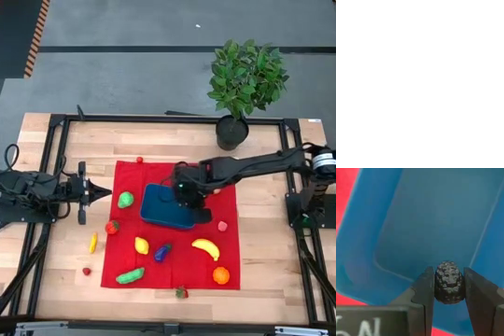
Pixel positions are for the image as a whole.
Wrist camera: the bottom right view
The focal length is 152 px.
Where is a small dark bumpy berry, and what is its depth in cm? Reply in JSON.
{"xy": [449, 283], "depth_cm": 9.3}
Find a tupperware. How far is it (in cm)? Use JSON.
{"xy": [436, 220], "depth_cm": 17.2}
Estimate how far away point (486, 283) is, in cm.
8.0
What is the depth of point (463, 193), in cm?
17.0
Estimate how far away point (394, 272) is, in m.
0.17
